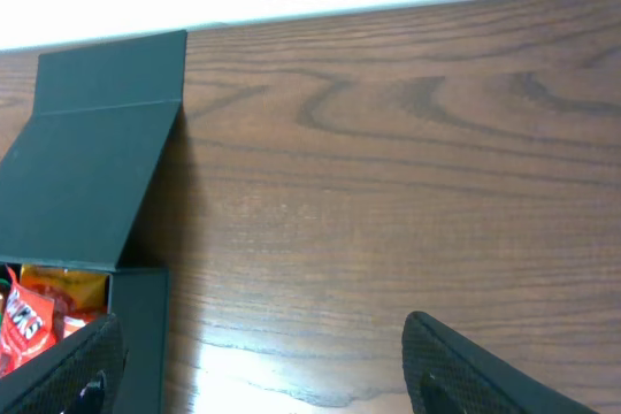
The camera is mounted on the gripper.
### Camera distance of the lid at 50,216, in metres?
Around 0.332 meters.

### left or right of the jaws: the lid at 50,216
Left.

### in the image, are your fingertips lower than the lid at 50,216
Yes.

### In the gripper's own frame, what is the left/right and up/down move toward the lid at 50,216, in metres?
0.187 meters to the left, 0.076 meters down.

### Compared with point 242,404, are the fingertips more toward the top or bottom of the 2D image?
Top.

